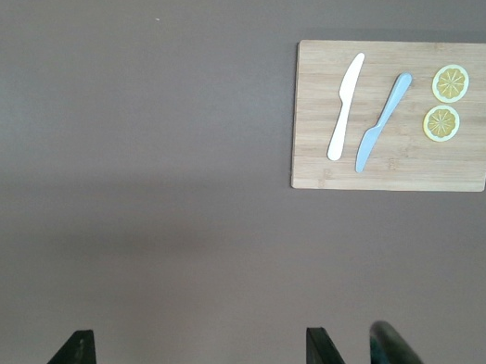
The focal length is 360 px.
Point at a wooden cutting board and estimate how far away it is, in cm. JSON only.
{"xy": [388, 170], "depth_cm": 60.2}
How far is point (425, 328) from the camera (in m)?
0.661
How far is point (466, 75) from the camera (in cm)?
57.4
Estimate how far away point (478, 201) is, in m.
0.619
